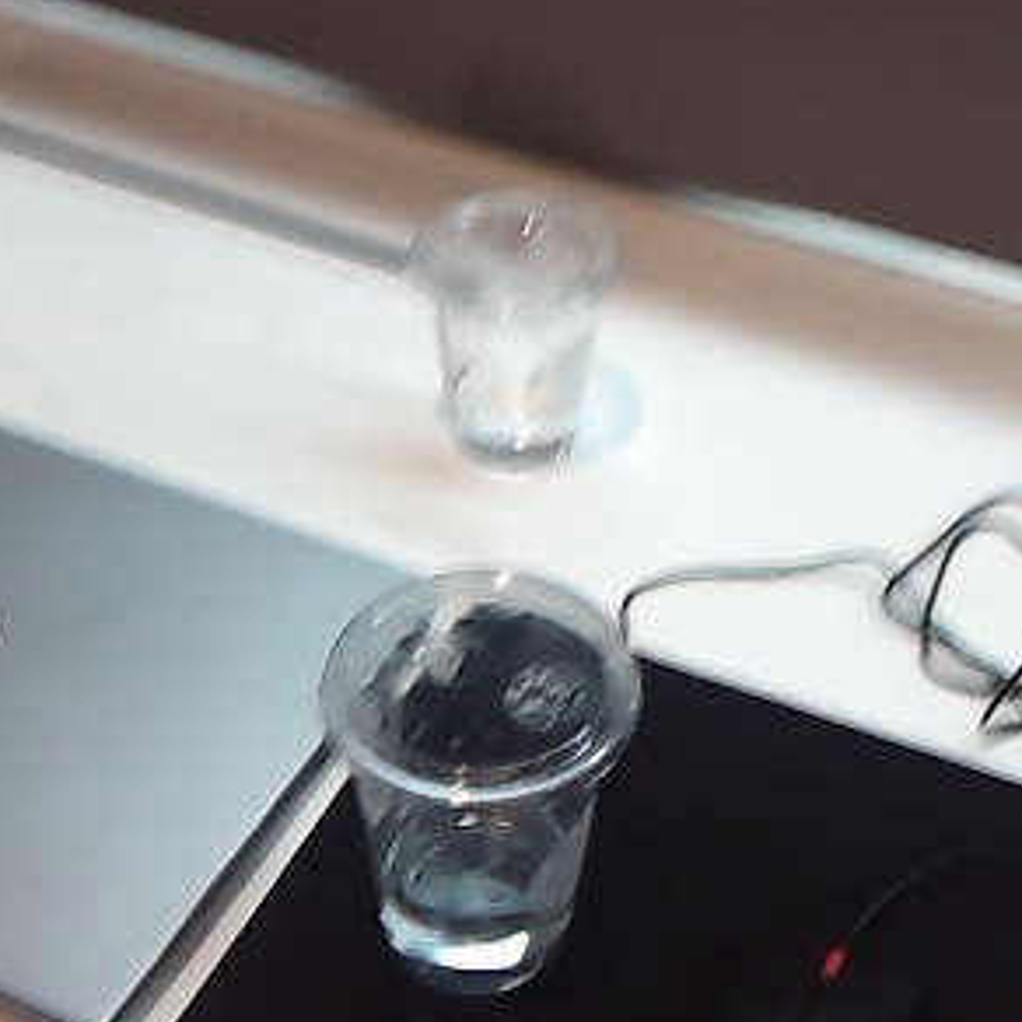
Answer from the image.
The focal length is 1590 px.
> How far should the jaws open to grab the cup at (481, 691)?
Around 3.4 inches, I'd say.
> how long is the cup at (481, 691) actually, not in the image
Approximately 5.2 inches.
